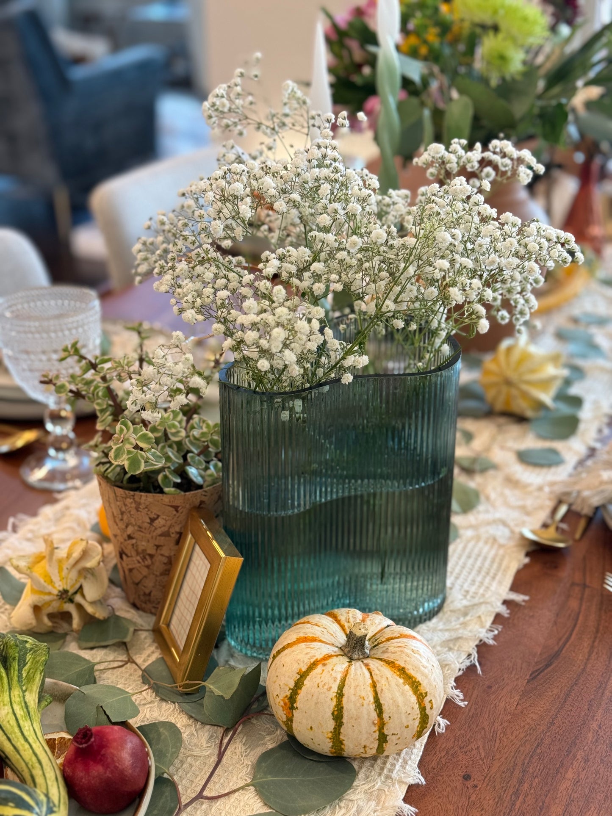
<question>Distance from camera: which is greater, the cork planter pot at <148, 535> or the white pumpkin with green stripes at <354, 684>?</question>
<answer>The cork planter pot is the more distant one.</answer>
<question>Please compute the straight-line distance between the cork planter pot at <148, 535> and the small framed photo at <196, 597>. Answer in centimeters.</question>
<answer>Just about 6.3 centimeters.</answer>
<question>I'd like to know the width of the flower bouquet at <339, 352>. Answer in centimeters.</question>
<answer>I'd put it at 28.9 centimeters.</answer>
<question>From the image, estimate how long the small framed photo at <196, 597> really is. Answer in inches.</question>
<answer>I'd say 4.2 inches.</answer>
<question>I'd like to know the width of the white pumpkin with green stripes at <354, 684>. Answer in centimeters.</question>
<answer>9.7 centimeters wide.</answer>
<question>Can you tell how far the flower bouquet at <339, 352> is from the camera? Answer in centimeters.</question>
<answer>I'd say 73.9 centimeters.</answer>
